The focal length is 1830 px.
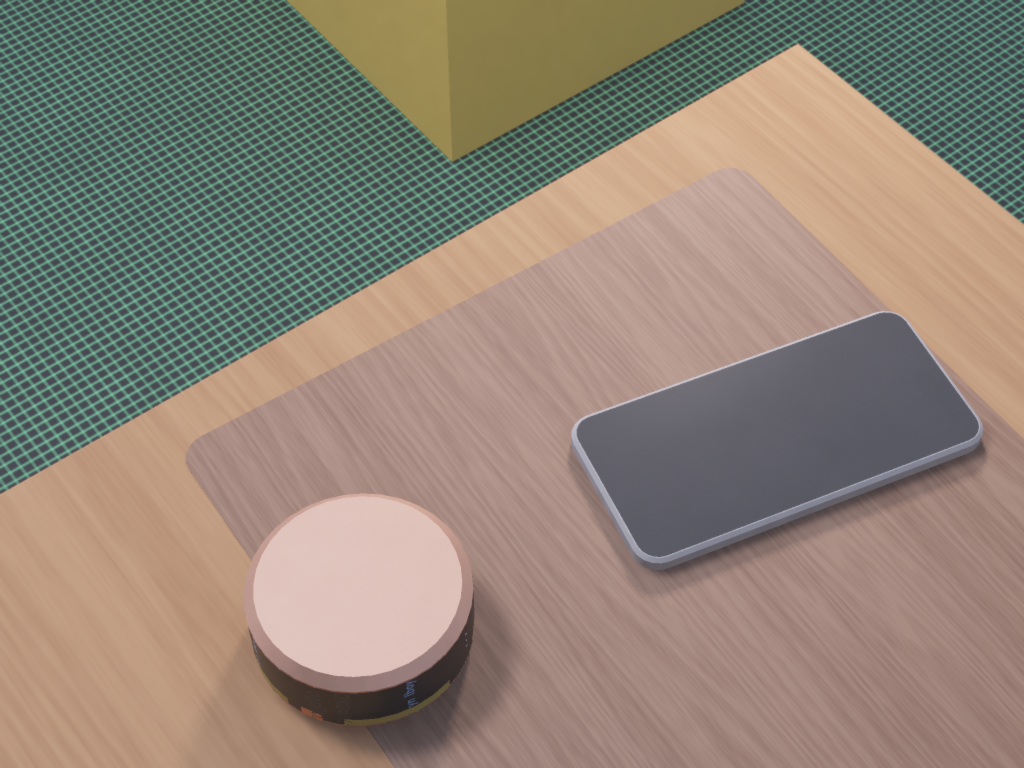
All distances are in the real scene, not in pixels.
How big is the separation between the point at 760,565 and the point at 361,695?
0.170 m

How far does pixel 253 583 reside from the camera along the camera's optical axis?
676 millimetres

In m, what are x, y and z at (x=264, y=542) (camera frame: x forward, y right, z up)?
(0.690, -0.093, -0.060)

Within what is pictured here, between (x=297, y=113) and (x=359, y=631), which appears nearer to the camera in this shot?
(x=359, y=631)

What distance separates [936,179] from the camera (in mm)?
847

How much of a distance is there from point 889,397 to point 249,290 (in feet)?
4.178

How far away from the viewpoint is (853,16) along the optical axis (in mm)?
2211

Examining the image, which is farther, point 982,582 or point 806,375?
point 806,375

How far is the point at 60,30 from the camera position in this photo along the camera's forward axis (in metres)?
2.198

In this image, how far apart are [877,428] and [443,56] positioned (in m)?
1.266

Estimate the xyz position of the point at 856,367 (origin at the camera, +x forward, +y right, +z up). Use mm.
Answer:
(770, 145, 7)

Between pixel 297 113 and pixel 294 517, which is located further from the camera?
pixel 297 113

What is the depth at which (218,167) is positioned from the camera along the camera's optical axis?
206.1cm

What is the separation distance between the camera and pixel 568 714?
68.3cm

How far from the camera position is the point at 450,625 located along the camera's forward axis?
2.185 ft

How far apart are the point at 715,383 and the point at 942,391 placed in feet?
0.309

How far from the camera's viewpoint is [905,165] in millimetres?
852
